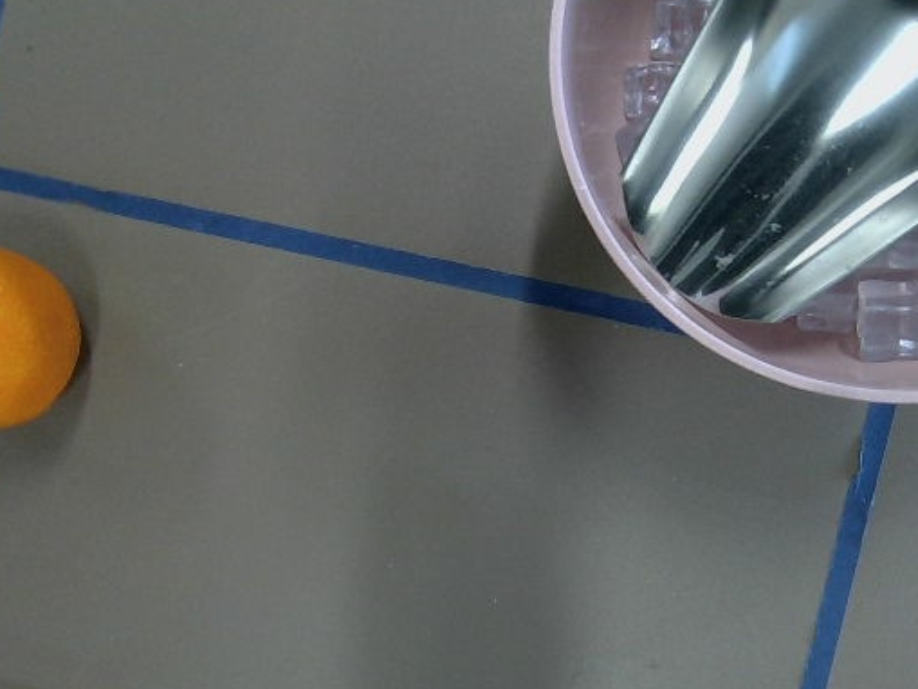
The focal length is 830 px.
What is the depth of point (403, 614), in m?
0.353
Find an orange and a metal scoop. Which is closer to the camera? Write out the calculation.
Orange: pixel (13, 314), depth ~ 32.0 cm
Metal scoop: pixel (835, 107), depth ~ 25.4 cm
Compare the depths: 25.4 < 32.0
Answer: metal scoop
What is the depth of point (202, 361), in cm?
35.8
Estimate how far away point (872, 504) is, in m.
0.331
